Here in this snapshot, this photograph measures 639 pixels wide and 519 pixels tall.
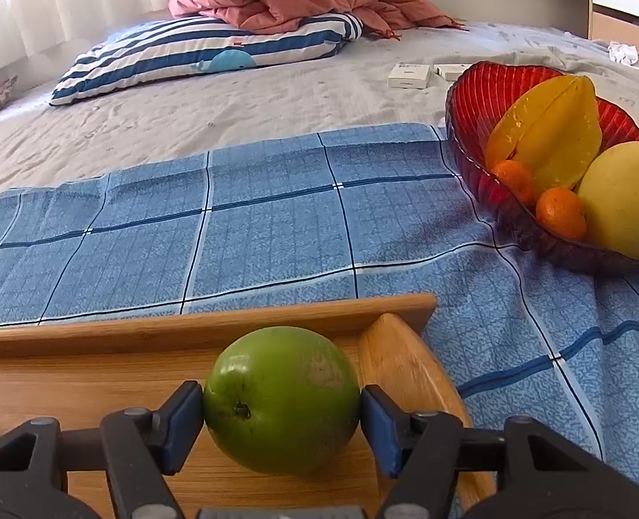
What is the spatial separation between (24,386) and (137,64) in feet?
2.671

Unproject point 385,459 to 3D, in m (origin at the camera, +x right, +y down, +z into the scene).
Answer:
(0.017, 0.048, 0.096)

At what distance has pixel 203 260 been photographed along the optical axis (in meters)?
0.297

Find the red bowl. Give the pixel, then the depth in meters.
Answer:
(478, 109), 0.323 meters

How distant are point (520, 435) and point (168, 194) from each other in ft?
1.182

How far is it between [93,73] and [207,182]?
0.697 m

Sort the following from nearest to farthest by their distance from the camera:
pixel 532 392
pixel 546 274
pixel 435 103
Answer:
pixel 532 392
pixel 546 274
pixel 435 103

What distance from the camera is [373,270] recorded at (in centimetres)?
27.5

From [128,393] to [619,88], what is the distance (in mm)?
877

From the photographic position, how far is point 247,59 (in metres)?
0.797

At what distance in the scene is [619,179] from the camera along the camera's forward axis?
23.4 centimetres

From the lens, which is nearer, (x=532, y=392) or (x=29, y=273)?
(x=532, y=392)

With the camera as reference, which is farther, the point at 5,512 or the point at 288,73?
the point at 288,73

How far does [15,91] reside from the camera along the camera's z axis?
1.234 meters

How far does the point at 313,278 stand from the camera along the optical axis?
274mm

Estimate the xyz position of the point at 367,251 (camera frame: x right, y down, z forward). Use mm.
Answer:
(32, -6, 290)

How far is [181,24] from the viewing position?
860 mm

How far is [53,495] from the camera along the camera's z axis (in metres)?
0.051

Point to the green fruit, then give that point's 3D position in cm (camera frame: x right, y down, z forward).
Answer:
(281, 398), at (-1.0, 3.8, 11.4)
